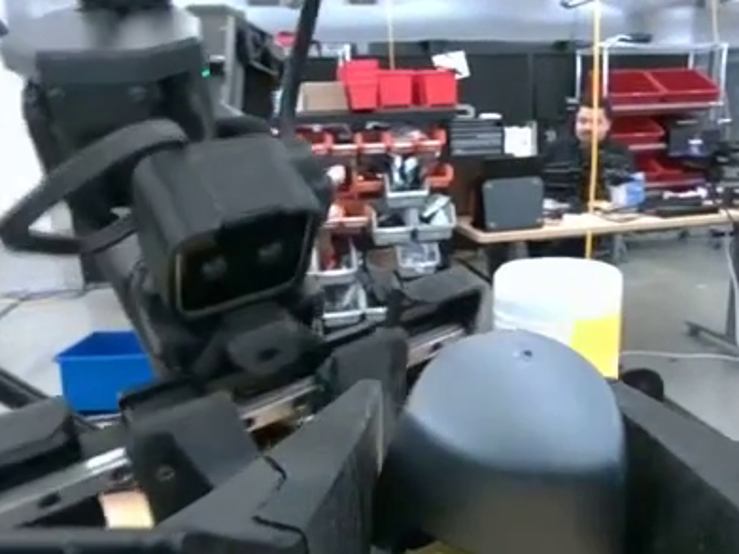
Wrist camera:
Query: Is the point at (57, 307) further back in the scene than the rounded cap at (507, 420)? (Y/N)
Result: Y
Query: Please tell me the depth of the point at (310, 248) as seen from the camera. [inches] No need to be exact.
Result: about 8 inches
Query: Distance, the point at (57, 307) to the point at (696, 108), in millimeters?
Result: about 4650 millimeters
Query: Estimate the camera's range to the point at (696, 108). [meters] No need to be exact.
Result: about 4.36 meters
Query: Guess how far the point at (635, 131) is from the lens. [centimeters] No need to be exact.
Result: about 439 centimeters
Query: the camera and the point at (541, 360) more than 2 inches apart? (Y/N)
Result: Y
